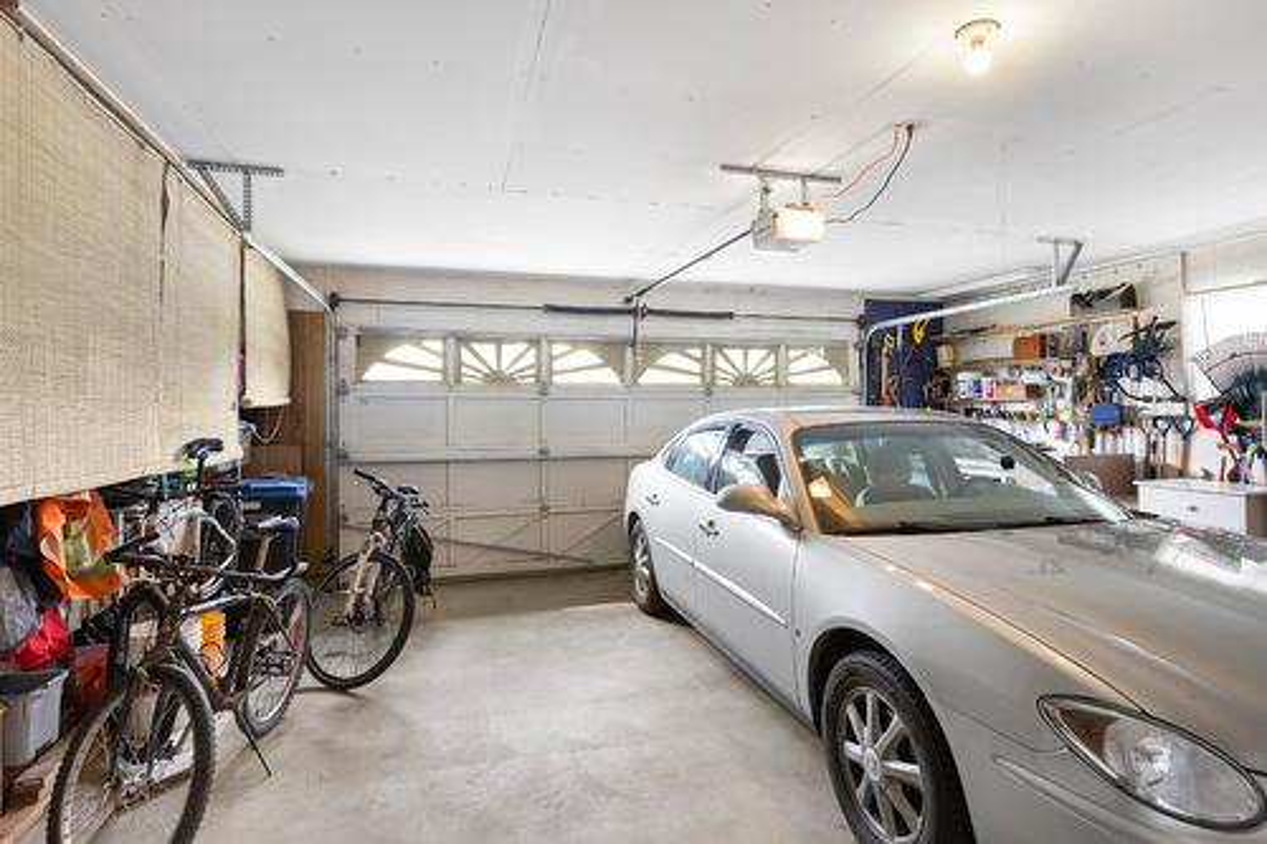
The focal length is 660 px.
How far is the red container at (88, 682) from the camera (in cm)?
223.0
